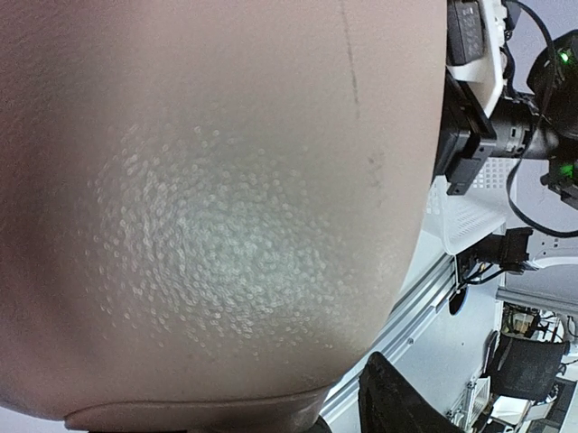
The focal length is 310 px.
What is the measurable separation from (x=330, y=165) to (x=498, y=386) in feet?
7.047

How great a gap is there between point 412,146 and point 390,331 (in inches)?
16.63

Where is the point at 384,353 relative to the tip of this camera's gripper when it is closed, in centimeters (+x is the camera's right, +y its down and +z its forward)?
(15.7, 16.3, 32.6)

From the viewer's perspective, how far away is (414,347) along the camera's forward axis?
1.534ft

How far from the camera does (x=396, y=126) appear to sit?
2.81 inches

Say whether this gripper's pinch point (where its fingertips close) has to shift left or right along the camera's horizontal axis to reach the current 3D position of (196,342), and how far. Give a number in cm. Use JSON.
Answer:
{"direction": "left", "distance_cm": 1.8}

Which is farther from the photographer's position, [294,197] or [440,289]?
[440,289]

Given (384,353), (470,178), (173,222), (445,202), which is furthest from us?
(384,353)

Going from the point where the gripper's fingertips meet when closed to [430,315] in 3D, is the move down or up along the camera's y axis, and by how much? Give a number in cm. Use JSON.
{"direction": "down", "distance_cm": 13.0}

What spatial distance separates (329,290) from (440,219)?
0.298 meters

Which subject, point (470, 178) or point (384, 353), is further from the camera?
point (384, 353)

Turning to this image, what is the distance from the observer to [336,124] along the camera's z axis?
0.068 metres

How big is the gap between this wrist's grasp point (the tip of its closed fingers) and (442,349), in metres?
0.603

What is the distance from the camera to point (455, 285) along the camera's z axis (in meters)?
0.536

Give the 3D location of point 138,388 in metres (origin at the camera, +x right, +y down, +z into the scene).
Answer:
(-0.034, 0.042, 0.059)

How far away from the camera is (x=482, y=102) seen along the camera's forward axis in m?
0.161

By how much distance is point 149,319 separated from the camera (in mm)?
60

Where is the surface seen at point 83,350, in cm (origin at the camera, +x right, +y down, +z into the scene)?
(-4.5, 3.2, 5.5)

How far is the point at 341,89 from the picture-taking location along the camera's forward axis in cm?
6.7

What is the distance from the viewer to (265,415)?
0.070 meters

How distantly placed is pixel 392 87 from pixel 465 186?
0.156 meters

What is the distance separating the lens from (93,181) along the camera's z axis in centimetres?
5.5

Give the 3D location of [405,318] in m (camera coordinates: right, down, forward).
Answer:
(0.195, 0.169, 0.442)

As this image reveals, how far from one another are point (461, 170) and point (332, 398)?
0.341 metres

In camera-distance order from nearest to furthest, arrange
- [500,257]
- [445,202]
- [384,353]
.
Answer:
[445,202]
[384,353]
[500,257]

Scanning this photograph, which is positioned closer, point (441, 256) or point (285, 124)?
point (285, 124)
